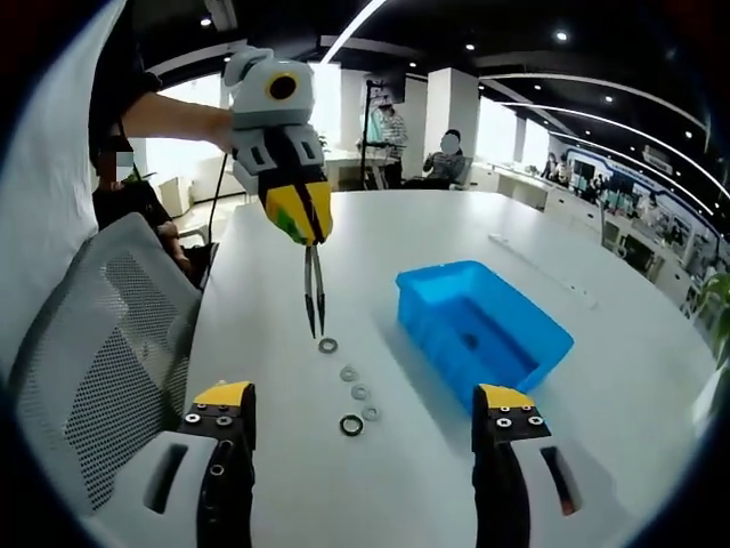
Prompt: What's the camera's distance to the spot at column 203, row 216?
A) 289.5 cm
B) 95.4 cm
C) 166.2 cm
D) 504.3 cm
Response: A) 289.5 cm

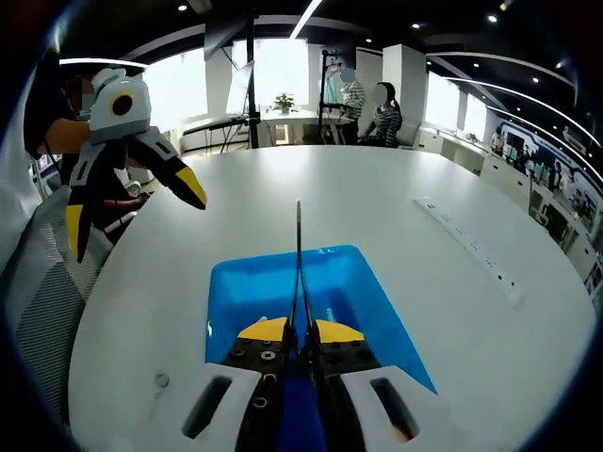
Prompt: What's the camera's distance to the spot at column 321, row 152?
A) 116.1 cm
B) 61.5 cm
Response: B) 61.5 cm

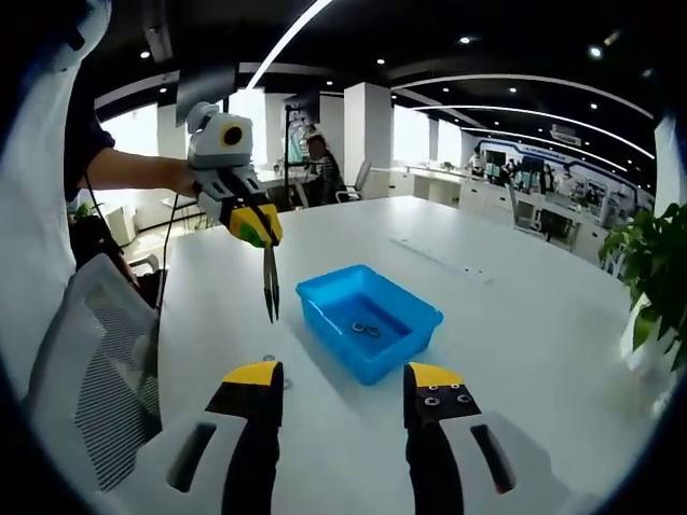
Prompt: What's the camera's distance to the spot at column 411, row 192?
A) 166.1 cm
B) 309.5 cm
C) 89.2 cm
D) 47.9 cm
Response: B) 309.5 cm

